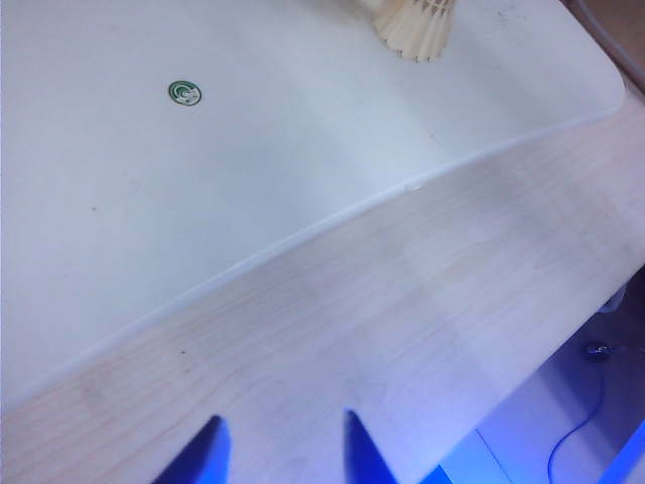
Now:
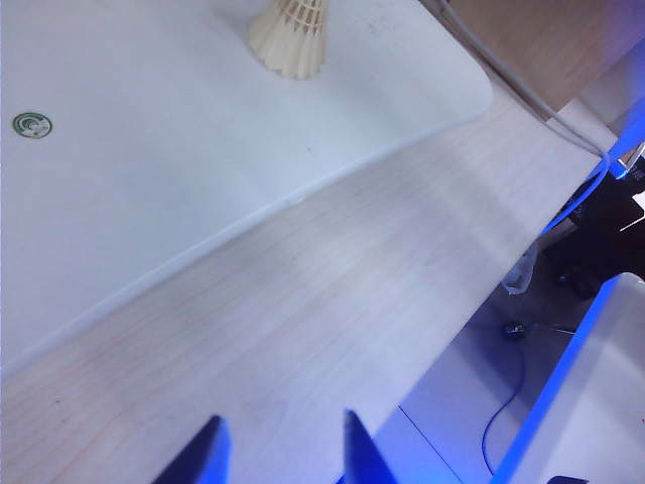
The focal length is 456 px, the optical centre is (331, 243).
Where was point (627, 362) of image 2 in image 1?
out of view
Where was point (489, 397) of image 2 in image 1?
[561, 418]
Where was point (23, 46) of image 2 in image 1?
[179, 18]
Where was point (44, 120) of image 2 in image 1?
[195, 89]
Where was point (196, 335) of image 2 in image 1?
[306, 308]
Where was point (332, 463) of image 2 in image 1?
[426, 453]
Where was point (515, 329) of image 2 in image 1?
[598, 349]
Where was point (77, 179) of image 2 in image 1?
[222, 148]
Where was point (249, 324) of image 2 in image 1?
[355, 304]
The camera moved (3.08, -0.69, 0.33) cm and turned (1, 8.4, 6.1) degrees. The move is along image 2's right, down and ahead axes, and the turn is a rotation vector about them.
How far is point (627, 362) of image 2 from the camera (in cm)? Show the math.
In image 1: out of view, so can't triangulate
Depth ≈ 42.8 cm
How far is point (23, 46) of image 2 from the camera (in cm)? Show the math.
In image 1: (179, 18)
Lens distortion: small
Corrected for the turn = (179, 18) rotated by (-1, -8.4, -6.1) degrees = (77, 35)
Shift in x = 77 − 23 = 54 px
Pixels from centre = 77 − 331 = -254 px
Depth = (focal length × move right − pixels from centre × move ahead) ÷ shift = (456 × 3.08 − (-254) × 0.33) ÷ 54 = (1404.48 − (-83.82)) ÷ 54 = 1488.3 ÷ 54 = 27.6 cm
